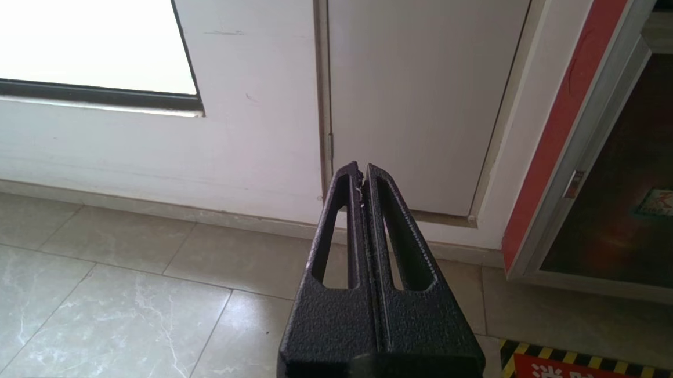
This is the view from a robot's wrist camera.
estimated depth of pixel (525,235) ... 1.11 m
estimated depth of pixel (290,203) ... 1.47 m
estimated depth of pixel (202,91) ... 1.22 m
estimated depth of pixel (126,261) ... 1.48 m
estimated depth of pixel (207,151) ... 1.38 m
